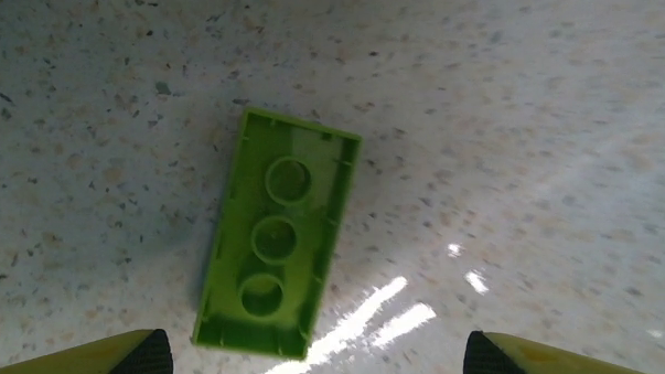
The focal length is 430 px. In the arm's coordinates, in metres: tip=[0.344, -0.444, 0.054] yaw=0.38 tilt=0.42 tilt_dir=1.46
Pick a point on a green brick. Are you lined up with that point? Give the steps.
Green brick: at (293, 168)
Spot straight below the gripper: (299, 311)
Gap right in the image: about -0.002 m
Gap up in the image: about 0.039 m
Image right, in the arm's axes = (cos(yaw), sin(yaw)) = (cos(0.38), sin(0.38)) = (0.929, 0.371)
Image up, in the arm's axes = (-sin(yaw), cos(yaw)) = (-0.371, 0.929)
Move = gap right * image right + gap up * image up = -0.002 * (0.929, 0.371) + 0.039 * (-0.371, 0.929) = (-0.016, 0.035) m
New position = tip + move = (0.344, -0.444) + (-0.016, 0.035) = (0.328, -0.409) m
Length of the move = sqrt((-0.016)^2 + 0.035^2) = 0.038 m
Lined up (within 0.02 m)? 0.038 >= 0.02, so no
